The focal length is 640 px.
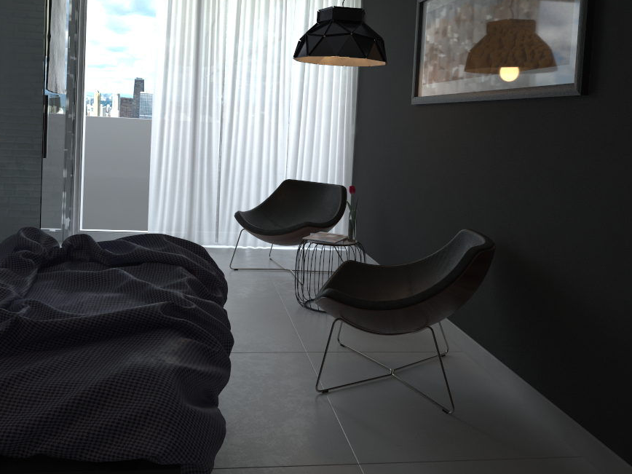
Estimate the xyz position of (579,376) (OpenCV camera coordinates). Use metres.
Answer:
(0.99, 0.52, 2.53)

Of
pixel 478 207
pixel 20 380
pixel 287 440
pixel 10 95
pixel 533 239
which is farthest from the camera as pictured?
pixel 10 95

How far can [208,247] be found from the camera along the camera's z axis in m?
5.86

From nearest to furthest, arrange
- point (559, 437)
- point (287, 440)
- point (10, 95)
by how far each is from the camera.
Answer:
1. point (287, 440)
2. point (559, 437)
3. point (10, 95)

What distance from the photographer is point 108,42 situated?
5488 millimetres

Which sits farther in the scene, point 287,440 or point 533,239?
point 533,239

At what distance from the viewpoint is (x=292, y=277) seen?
4.93 m

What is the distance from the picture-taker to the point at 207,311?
2.30 metres

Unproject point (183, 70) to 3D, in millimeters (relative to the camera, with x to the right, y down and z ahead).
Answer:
(-1173, -1460, 5528)

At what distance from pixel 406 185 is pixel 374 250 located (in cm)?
90

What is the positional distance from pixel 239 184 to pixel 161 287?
11.5 feet

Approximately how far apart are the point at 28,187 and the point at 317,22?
230 cm

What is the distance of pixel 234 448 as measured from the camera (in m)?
2.39

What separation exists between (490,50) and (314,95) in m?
2.71

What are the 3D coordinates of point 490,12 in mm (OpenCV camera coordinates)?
(892, -1145, 3205)

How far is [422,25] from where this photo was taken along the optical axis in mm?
4162

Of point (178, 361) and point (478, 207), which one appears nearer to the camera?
point (178, 361)

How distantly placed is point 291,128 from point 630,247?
12.9 feet

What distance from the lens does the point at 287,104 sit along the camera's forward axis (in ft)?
18.9

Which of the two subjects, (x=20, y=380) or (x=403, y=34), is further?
(x=403, y=34)

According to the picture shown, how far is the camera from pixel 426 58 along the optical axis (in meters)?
4.10

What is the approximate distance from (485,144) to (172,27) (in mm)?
3346

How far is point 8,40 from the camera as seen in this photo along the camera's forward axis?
13.8 ft
